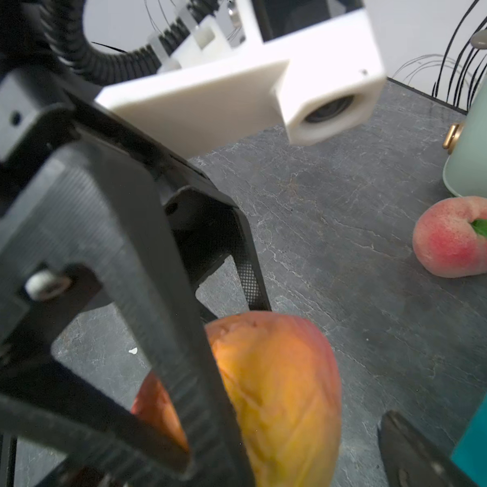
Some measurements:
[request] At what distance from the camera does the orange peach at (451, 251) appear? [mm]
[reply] 244 millimeters
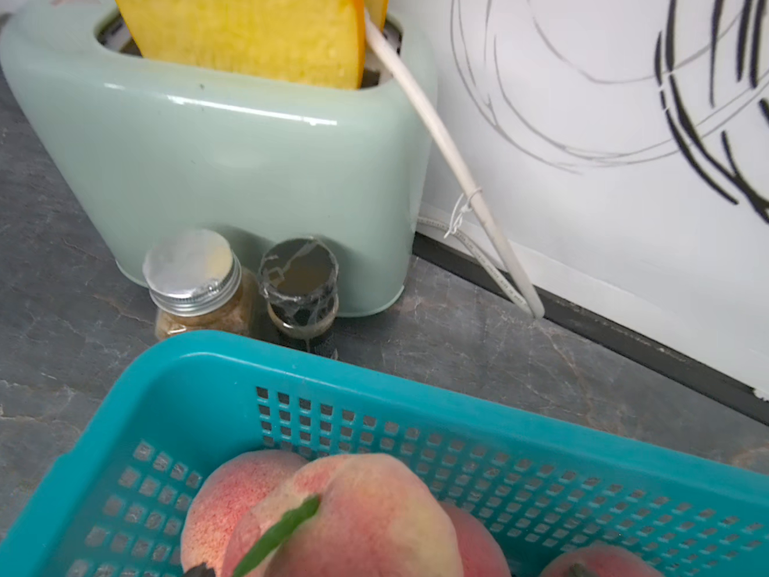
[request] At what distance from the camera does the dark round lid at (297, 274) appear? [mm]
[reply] 201 millimeters
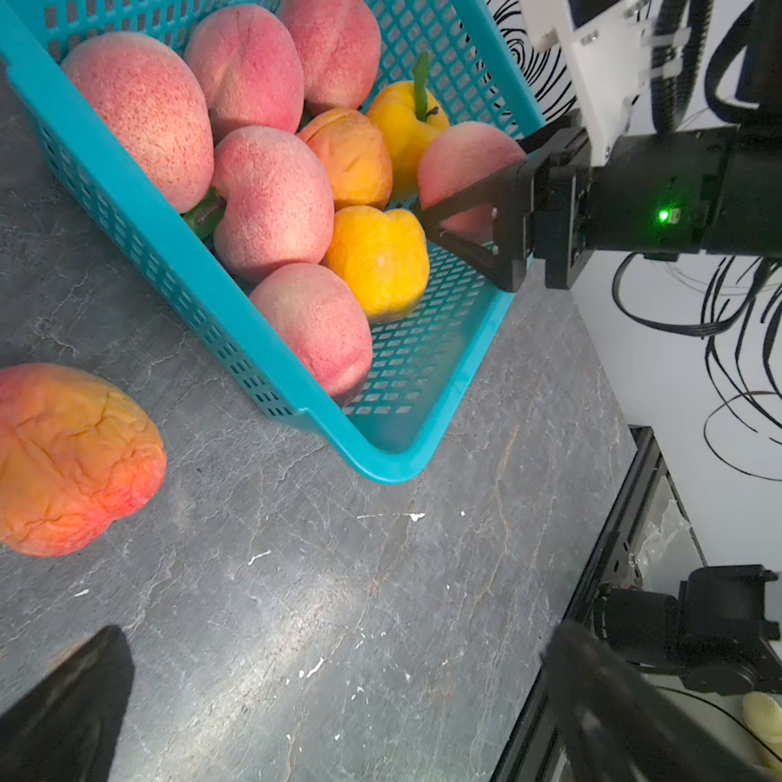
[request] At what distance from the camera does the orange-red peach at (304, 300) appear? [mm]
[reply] 220 millimeters
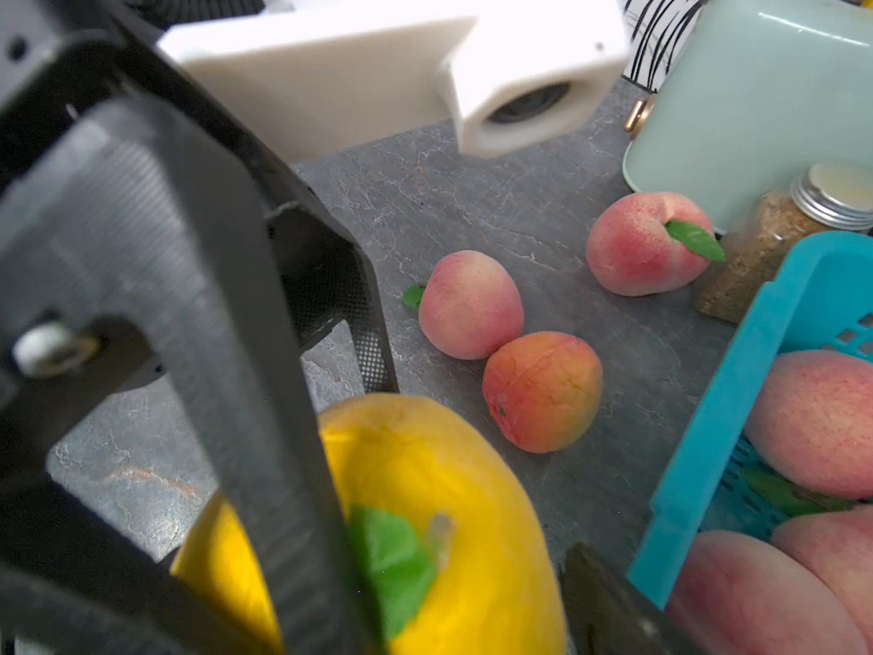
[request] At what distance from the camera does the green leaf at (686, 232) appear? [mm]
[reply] 280 millimeters
